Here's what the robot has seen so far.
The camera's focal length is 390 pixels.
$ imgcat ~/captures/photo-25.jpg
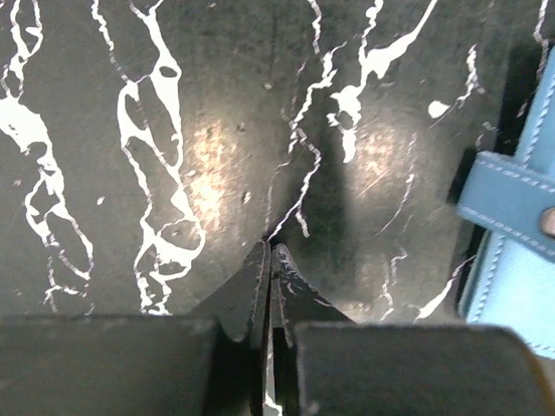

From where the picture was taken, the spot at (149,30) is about 0.139 m away.
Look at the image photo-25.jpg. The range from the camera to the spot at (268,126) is 0.143 m.
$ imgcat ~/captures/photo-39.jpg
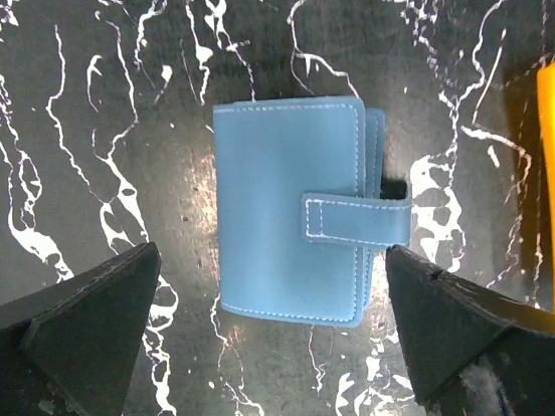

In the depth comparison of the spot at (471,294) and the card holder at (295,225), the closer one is the spot at (471,294).
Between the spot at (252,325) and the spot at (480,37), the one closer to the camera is the spot at (480,37).
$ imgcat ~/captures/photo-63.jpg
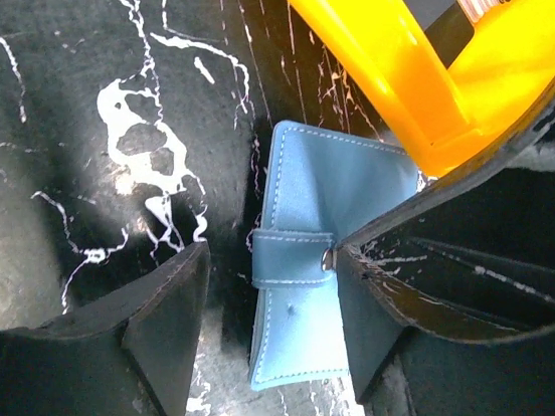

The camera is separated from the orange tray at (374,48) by 0.141 m.
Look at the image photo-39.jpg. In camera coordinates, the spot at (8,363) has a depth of 0.067 m.
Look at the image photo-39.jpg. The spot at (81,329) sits 0.092 m from the camera.
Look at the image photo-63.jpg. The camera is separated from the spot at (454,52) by 0.196 m.
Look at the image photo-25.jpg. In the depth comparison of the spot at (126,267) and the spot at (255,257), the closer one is the spot at (255,257).
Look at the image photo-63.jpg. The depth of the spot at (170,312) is 0.100 m.
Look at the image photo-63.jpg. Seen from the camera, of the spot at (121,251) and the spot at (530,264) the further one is the spot at (121,251).
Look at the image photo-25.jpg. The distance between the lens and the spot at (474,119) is 0.136 m.
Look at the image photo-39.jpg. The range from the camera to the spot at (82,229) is 0.216 m.
